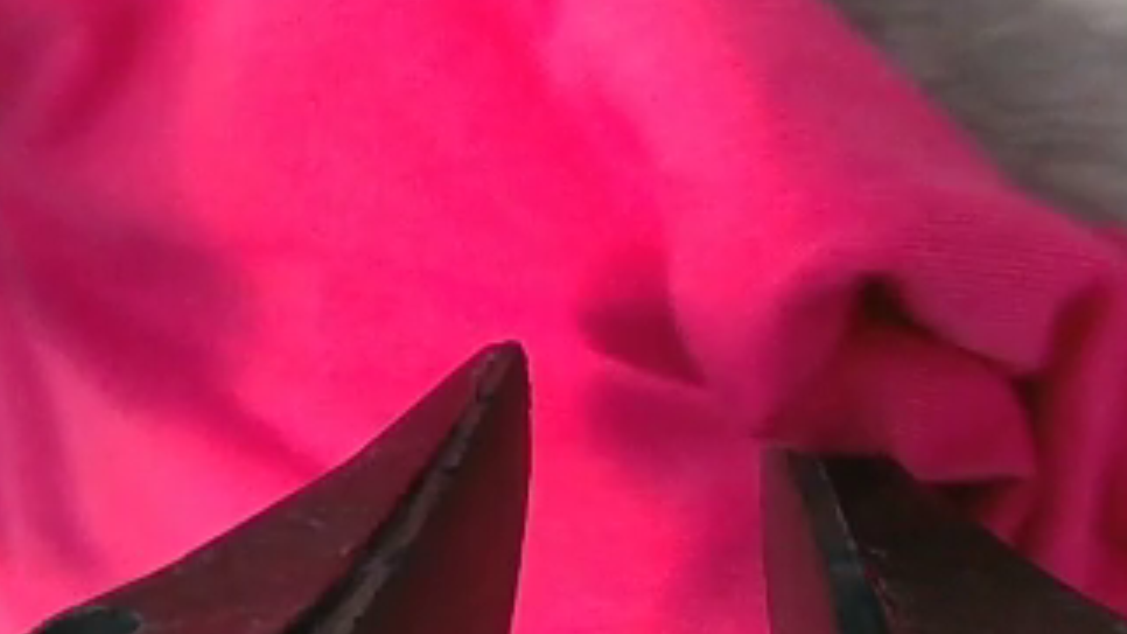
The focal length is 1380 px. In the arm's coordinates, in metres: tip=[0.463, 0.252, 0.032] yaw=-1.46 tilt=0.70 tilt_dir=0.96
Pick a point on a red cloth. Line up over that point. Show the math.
Red cloth: at (369, 82)
Where the gripper would land: (646, 372)
Error right in the image ~ -0.036 m
Error up in the image ~ 0.026 m
Image right, in the arm's axes = (cos(yaw), sin(yaw)) = (cos(-1.46), sin(-1.46)) = (0.111, -0.994)
Image up, in the arm's axes = (-sin(yaw), cos(yaw)) = (0.994, 0.111)
Move = error right * image right + error up * image up = -0.036 * (0.111, -0.994) + 0.026 * (0.994, 0.111) = (0.022, 0.039) m
Goal = tip + move = (0.463, 0.252) + (0.022, 0.039) = (0.485, 0.291) m
Distance to move = sqrt(0.022**2 + 0.039**2) = 0.045 m
Lined up already (within 0.02 m)? 0.045 >= 0.02, so no
